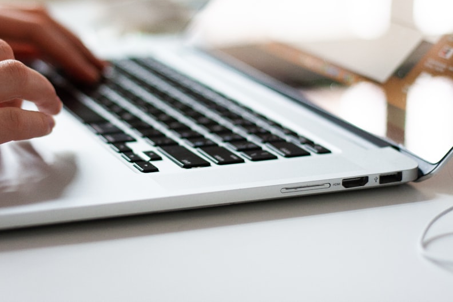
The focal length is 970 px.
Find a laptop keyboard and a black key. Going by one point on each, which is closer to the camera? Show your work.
Laptop keyboard: at (178, 119), depth ≈ 58.8 cm
Black key: at (184, 157), depth ≈ 51.6 cm
Compare the depths: 51.6 < 58.8
Answer: black key
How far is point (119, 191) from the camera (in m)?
0.477
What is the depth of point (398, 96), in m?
0.562
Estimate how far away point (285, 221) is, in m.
0.477
